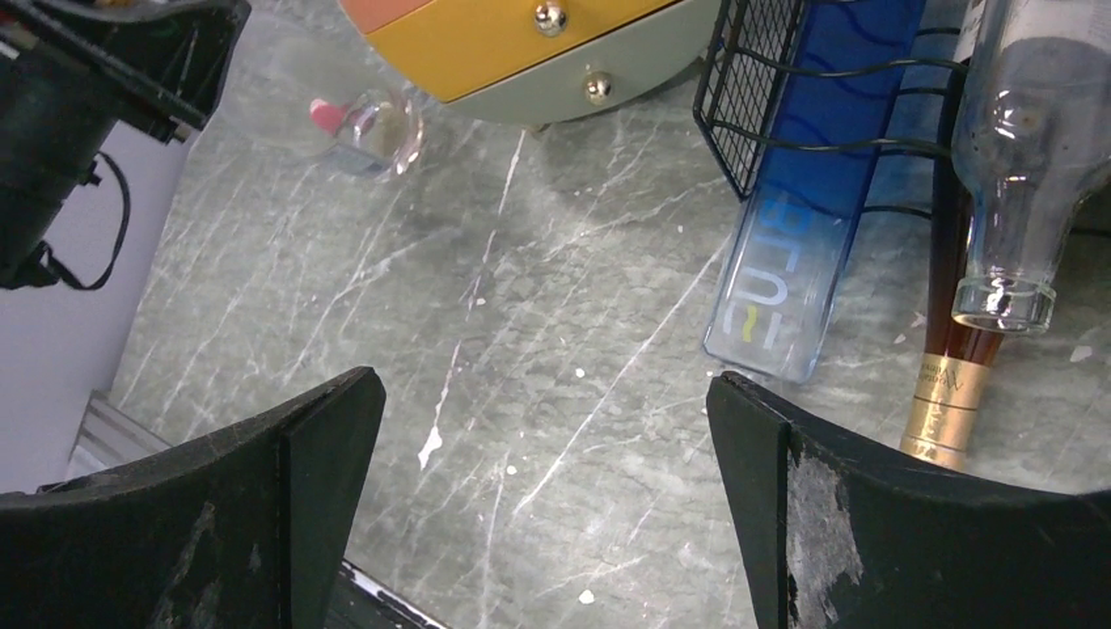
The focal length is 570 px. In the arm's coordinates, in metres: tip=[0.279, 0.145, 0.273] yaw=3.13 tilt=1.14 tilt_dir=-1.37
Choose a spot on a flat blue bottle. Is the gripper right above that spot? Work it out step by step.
Flat blue bottle: pixel (798, 262)
Going straight down, the gripper lands at: (726, 417)
Error right in the image ≈ 0.057 m
Error up in the image ≈ 0.081 m
Image right, in the arm's axes = (cos(yaw), sin(yaw)) = (cos(3.13), sin(3.13)) = (-1.000, 0.012)
Image up, in the arm's axes = (-sin(yaw), cos(yaw)) = (-0.012, -1.000)
Move = error right × image right + error up × image up = 0.057 × (-1.000, 0.012) + 0.081 × (-0.012, -1.000) = (-0.058, -0.080) m
Target = tip + move = (0.279, 0.145) + (-0.058, -0.080) = (0.221, 0.065) m
Length of the move = √((-0.058)² + (-0.080)²) = 0.099 m
Lined up (within 0.02 m)? 0.099 ≥ 0.02, so no
